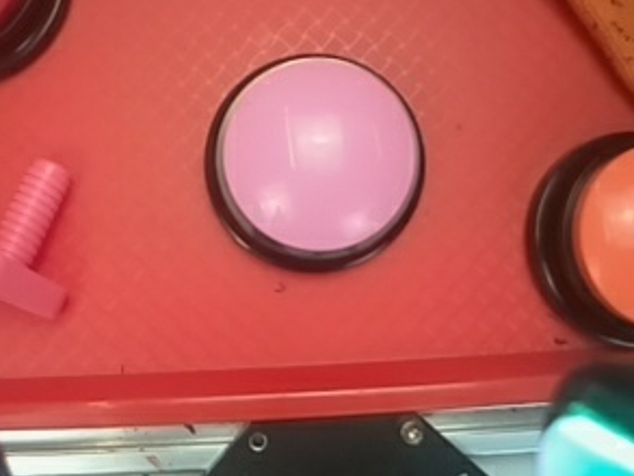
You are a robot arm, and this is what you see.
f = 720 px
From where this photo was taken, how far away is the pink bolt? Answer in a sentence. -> In camera coordinates, the pink bolt has a depth of 265 millimetres.
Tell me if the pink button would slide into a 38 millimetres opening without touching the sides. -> no
